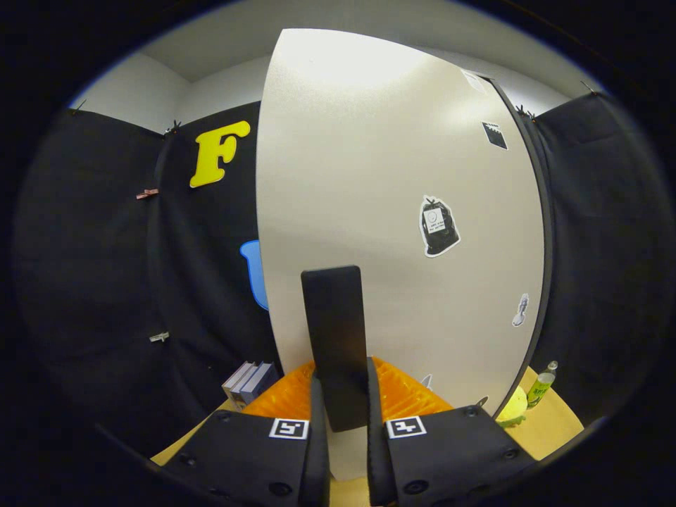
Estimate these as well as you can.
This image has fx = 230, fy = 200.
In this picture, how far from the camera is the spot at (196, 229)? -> approximately 30 in
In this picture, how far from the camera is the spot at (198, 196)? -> approximately 30 in
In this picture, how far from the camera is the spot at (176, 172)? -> approximately 30 in
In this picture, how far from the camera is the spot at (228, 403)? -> approximately 20 in
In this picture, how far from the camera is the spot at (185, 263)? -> approximately 29 in
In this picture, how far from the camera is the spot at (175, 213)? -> approximately 29 in
